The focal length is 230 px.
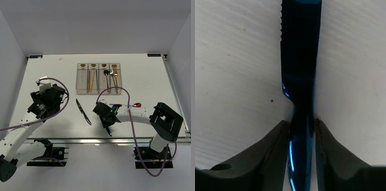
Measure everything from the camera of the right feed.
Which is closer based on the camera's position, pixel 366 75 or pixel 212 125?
pixel 366 75

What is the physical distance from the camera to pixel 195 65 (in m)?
0.134

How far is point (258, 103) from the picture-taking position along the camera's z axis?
0.143 metres

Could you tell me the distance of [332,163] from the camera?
78mm

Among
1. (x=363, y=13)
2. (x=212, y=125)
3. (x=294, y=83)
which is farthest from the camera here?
(x=212, y=125)

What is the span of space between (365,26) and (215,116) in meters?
0.106

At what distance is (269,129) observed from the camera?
5.97 inches

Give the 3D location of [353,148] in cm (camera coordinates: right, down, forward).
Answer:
(4.4, 3.7, 15.4)

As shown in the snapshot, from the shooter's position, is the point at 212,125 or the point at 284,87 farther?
the point at 212,125

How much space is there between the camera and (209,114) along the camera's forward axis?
150mm

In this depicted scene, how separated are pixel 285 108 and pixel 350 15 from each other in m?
0.066

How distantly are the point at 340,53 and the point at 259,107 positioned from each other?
60 millimetres

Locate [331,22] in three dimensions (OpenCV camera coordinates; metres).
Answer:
(0.021, -0.037, 0.115)

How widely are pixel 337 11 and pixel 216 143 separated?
0.384ft

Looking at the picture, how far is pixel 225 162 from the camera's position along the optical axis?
0.083 m

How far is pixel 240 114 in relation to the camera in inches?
5.83

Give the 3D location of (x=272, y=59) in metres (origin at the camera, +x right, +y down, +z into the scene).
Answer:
(-0.009, -0.020, 0.127)

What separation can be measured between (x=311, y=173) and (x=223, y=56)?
0.338 ft

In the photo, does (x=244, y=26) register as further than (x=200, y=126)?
No

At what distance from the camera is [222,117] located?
5.92 inches

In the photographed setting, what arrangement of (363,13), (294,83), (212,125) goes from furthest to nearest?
1. (212,125)
2. (294,83)
3. (363,13)

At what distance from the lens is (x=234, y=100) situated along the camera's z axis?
143 millimetres

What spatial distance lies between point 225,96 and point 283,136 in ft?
0.146
